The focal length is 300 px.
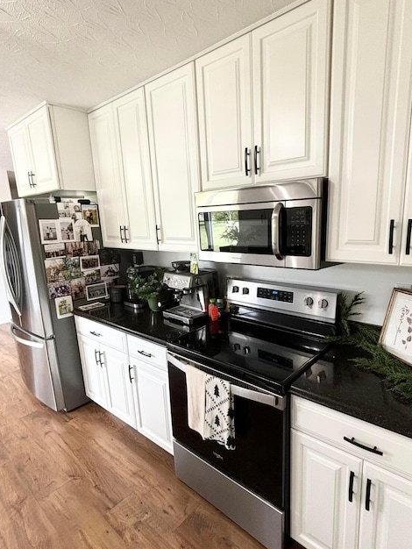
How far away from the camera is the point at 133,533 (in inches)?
62.6

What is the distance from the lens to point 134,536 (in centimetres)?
158

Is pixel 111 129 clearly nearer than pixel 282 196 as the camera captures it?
No

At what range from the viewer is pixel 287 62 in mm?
1348

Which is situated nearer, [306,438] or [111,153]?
[306,438]

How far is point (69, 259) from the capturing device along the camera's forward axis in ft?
8.41

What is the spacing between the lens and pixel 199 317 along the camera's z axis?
1.94m

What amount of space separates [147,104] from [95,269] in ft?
4.50

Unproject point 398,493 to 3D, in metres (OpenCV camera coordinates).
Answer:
(0.67, 0.76, 0.99)

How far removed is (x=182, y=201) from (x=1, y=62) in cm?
119

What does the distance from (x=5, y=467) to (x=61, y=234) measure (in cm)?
169

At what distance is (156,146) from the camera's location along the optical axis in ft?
6.70

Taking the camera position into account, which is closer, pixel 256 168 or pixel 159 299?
pixel 256 168

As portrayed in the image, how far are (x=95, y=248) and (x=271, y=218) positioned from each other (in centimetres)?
178

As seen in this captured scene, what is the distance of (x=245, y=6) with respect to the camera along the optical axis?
1.33 m

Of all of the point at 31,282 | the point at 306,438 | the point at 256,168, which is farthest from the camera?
the point at 31,282

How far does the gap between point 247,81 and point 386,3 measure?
614 mm

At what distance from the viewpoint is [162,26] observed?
57.8 inches

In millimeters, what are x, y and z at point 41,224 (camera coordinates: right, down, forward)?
(-1221, -367, 2406)

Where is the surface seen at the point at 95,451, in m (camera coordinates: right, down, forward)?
(-0.79, 1.27, 2.22)

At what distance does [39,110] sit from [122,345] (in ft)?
6.11

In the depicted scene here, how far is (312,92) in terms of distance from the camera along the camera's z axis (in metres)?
1.29

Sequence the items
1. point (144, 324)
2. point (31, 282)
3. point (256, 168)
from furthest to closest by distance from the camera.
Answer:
point (31, 282) → point (144, 324) → point (256, 168)
